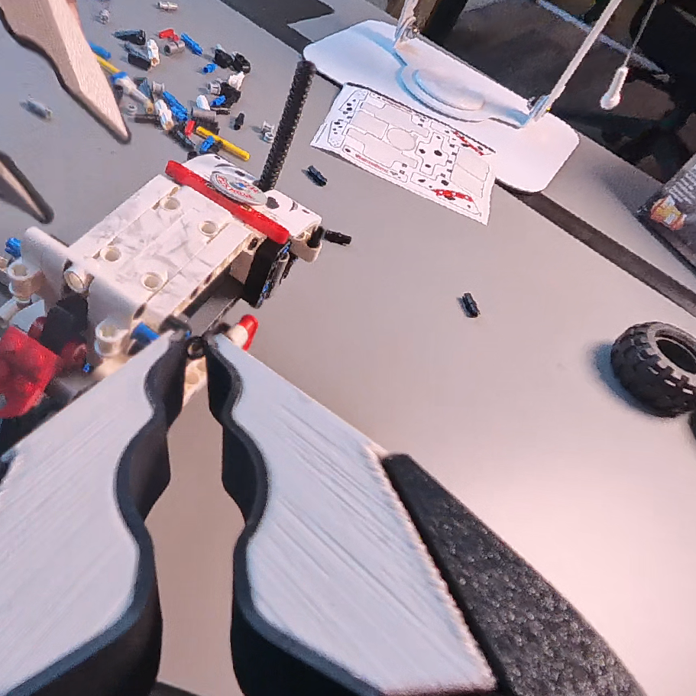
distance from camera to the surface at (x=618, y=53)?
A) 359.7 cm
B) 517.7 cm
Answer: A
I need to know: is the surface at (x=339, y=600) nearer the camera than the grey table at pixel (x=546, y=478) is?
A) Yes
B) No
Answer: A
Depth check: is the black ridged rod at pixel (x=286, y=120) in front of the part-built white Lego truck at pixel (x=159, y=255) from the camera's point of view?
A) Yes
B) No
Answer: B
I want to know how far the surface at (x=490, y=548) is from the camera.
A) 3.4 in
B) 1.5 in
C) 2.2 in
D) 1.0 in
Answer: A
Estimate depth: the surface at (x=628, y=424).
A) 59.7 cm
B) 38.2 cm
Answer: B
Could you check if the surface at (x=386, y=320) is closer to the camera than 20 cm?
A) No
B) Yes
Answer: A
